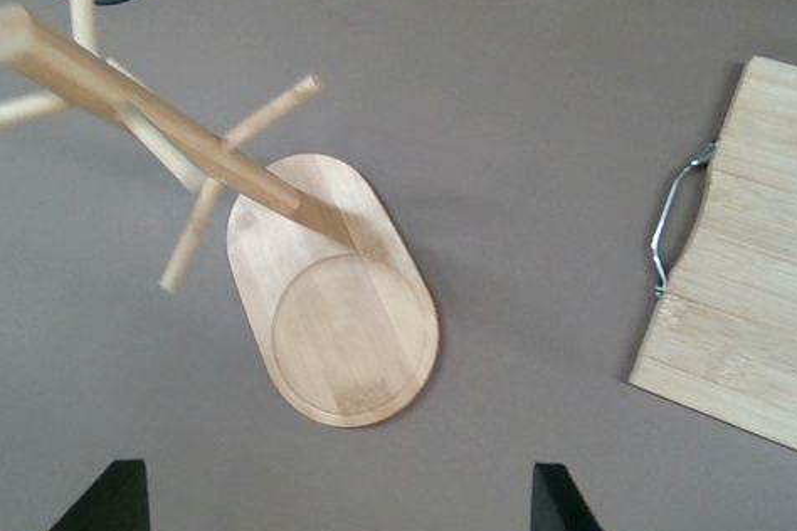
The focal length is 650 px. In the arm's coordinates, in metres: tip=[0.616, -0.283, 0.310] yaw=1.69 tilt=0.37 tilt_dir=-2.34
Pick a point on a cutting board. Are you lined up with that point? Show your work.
Cutting board: at (775, 271)
Where the gripper would land: (474, 424)
Offset right in the picture: about 0.200 m
Offset up in the picture: about 0.095 m
Picture right, in the arm's axes = (cos(yaw), sin(yaw)) = (cos(1.69), sin(1.69)) = (-0.119, 0.993)
Picture up, in the arm's axes = (-sin(yaw), cos(yaw)) = (-0.993, -0.119)
Move = offset right * picture right + offset up * picture up = 0.200 * (-0.119, 0.993) + 0.095 * (-0.993, -0.119) = (-0.118, 0.187) m
Goal = tip + move = (0.616, -0.283) + (-0.118, 0.187) = (0.498, -0.096) m
Distance to move = sqrt((-0.118)^2 + 0.187^2) = 0.221 m
Lined up (within 0.02 m)? 0.221 >= 0.02, so no
